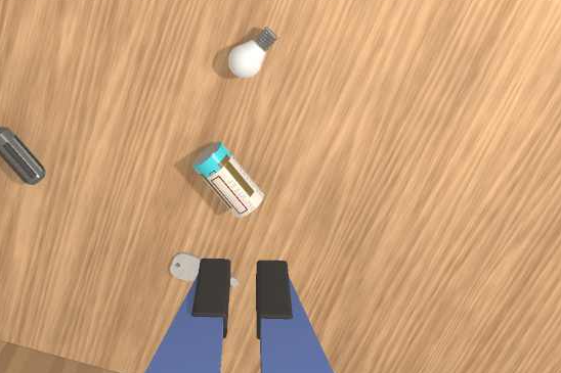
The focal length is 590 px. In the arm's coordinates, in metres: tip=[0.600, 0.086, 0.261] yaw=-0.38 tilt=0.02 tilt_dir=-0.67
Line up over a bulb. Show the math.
Bulb: at (251, 54)
Where the gripper would land: (243, 74)
Offset right in the image ≈ 0.004 m
Offset up in the image ≈ 0.014 m
Image right, in the arm's axes = (cos(yaw), sin(yaw)) = (cos(-0.38), sin(-0.38)) = (0.929, -0.371)
Image up, in the arm's axes = (-sin(yaw), cos(yaw)) = (0.371, 0.929)
Move = offset right · image right + offset up · image up = 0.004 · (0.929, -0.371) + 0.014 · (0.371, 0.929) = (0.009, 0.012) m
Goal = tip + move = (0.600, 0.086) + (0.009, 0.012) = (0.609, 0.098) m
Distance to move = √(0.009² + 0.012²) = 0.015 m
Lined up before moving (within 0.02 m)? 0.015 < 0.02, so yes
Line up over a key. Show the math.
Key: at (189, 268)
Where the gripper would land: (243, 74)
Offset right in the image ≈ -0.037 m
Offset up in the image ≈ -0.157 m
Image right, in the arm's axes = (cos(yaw), sin(yaw)) = (cos(-0.38), sin(-0.38)) = (0.929, -0.371)
Image up, in the arm's axes = (-sin(yaw), cos(yaw)) = (0.371, 0.929)
Move = offset right · image right + offset up · image up = -0.037 · (0.929, -0.371) + (-0.157) · (0.371, 0.929) = (-0.093, -0.132) m
Goal = tip + move = (0.600, 0.086) + (-0.093, -0.132) = (0.507, -0.046) m
Distance to move = √((-0.093)² + (-0.132)²) = 0.161 m
Lined up before moving (within 0.02 m)? 0.161 ≥ 0.02, so no
